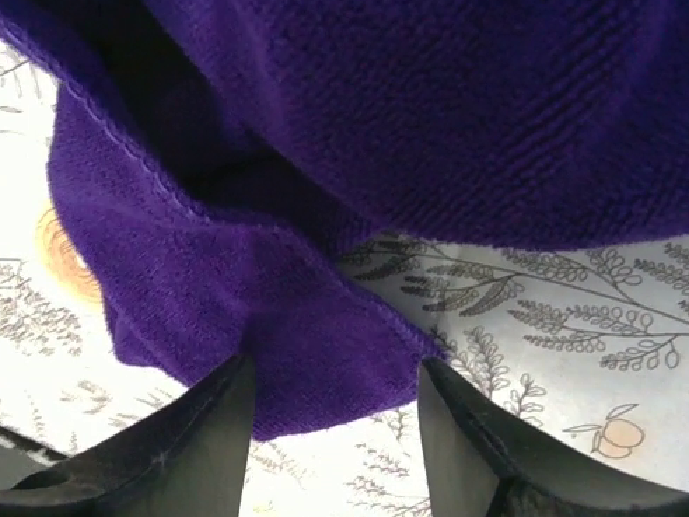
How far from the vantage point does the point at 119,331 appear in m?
0.16

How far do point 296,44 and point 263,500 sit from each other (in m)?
0.19

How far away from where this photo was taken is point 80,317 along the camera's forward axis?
20.4 centimetres

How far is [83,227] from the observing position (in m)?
0.14

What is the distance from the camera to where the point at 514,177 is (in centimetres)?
8.0

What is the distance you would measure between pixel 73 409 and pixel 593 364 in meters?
0.19

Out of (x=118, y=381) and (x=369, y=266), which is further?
(x=118, y=381)

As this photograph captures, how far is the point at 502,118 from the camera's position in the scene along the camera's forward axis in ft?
0.25

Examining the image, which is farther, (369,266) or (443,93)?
(369,266)

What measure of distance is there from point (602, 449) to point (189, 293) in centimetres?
11.2

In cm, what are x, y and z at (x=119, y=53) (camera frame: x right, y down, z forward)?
(-4.1, -3.7, 11.2)

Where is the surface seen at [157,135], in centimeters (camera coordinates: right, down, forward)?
(-3.8, -2.5, 12.3)

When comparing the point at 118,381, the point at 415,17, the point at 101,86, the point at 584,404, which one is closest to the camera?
the point at 415,17

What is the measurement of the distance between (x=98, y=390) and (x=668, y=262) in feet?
0.63

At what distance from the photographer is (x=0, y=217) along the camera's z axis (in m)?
0.19

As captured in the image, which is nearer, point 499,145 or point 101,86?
point 499,145

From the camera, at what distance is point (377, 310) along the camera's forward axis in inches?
5.74

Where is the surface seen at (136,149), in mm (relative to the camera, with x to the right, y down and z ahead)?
(-38, -20, 110)

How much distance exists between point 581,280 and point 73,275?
0.15 m

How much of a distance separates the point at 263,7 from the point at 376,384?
114 mm

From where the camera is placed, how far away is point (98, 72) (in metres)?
0.10

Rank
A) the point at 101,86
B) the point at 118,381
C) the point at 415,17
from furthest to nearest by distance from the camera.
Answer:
the point at 118,381, the point at 101,86, the point at 415,17

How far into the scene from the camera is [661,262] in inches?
5.01
